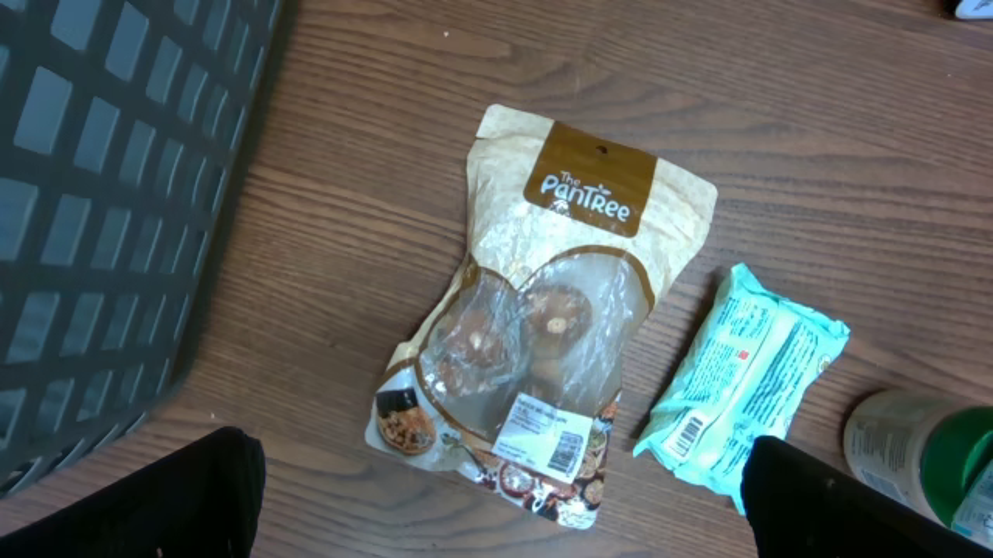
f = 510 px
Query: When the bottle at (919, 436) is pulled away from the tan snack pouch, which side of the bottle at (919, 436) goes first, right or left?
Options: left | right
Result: right
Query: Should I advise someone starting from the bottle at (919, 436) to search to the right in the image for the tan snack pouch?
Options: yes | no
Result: no
